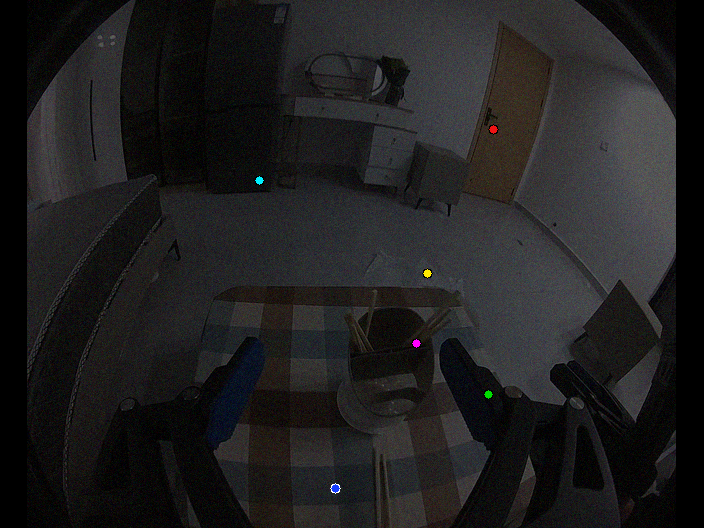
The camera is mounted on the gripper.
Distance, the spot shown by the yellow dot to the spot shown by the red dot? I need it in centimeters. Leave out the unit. 208.7
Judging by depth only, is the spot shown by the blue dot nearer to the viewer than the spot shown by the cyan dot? yes
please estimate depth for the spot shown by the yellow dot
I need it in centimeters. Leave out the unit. 115.9
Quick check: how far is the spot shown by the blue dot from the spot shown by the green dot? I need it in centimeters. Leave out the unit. 32.6
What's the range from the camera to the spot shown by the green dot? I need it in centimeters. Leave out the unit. 7.1
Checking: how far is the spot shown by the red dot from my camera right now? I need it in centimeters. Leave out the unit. 199.3
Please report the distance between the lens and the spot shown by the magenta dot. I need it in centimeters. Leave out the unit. 30.3
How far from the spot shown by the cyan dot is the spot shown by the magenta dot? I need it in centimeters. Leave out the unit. 168.0
